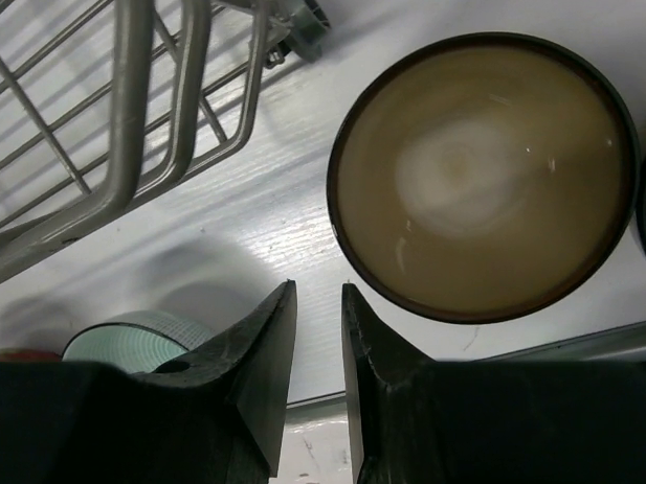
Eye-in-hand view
- Where along the depth axis is the surface at (85, 40), counting from the camera? Give it in millimetres.
- It's about 225 millimetres away.
- Where along the depth axis is the surface at (250, 409), counting from the camera? Give it in millimetres.
- It's about 83 millimetres away.
- Where along the depth axis is the surface at (471, 341), counting from the camera? Give it in millimetres.
- It's about 241 millimetres away.
- Where along the depth axis is the surface at (341, 13), counting from the camera? Give it in millimetres.
- It's about 194 millimetres away.
- Where along the depth axis is the surface at (187, 369), counting from the camera? Give it in millimetres.
- It's about 74 millimetres away.
